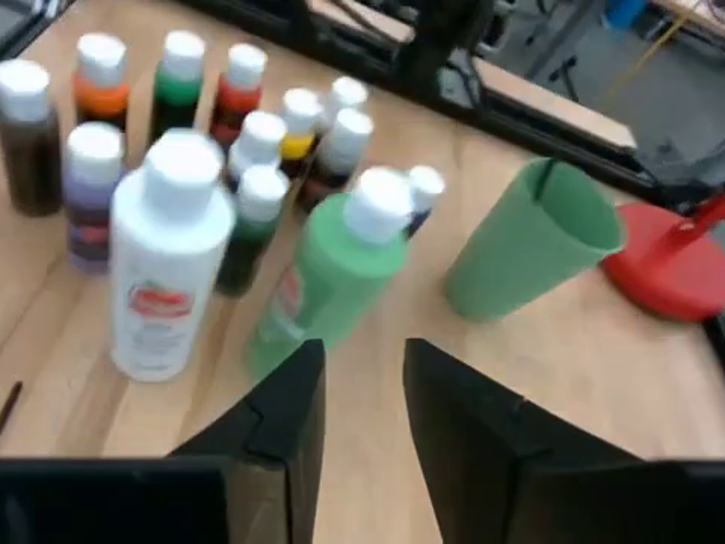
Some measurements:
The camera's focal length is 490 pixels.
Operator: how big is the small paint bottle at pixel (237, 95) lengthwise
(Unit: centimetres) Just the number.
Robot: 7.8
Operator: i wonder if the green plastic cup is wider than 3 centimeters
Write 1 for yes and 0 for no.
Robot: 1
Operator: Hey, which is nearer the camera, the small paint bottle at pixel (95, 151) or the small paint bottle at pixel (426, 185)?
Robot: small paint bottle at pixel (95, 151)
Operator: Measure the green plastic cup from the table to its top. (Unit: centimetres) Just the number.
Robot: 12.3
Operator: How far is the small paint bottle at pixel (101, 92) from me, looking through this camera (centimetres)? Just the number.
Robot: 30.3
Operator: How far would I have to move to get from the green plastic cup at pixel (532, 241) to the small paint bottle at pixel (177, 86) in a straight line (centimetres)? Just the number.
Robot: 26.1
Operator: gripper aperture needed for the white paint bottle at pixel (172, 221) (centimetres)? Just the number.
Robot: 4.5
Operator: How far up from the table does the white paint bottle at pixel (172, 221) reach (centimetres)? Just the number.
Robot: 16.3
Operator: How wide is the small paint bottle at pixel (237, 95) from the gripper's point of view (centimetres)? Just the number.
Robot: 3.0
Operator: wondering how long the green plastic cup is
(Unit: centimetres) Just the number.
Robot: 13.1
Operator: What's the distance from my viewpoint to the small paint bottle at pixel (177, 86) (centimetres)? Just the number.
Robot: 33.5
